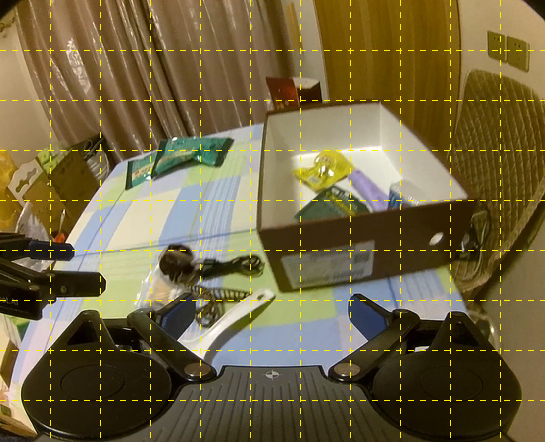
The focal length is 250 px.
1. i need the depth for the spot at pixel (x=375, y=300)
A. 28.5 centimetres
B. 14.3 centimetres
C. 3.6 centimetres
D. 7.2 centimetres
A
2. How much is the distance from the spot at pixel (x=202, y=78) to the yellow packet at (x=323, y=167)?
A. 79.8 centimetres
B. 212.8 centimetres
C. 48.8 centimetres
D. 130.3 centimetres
D
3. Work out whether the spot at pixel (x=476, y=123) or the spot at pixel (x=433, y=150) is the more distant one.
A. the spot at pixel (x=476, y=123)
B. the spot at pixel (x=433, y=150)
A
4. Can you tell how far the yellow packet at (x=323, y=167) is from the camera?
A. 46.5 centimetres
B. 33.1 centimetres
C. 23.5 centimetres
A
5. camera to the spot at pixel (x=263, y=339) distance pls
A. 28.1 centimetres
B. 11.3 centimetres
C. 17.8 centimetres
A
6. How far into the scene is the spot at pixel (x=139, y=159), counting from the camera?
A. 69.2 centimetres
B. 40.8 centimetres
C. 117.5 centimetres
A
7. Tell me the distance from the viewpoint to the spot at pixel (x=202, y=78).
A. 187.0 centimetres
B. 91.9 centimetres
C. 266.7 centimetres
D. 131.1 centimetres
D
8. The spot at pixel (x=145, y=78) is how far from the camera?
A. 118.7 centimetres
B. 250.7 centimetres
A
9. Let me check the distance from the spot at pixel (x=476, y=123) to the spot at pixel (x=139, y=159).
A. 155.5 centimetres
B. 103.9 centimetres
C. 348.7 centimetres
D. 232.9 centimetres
B
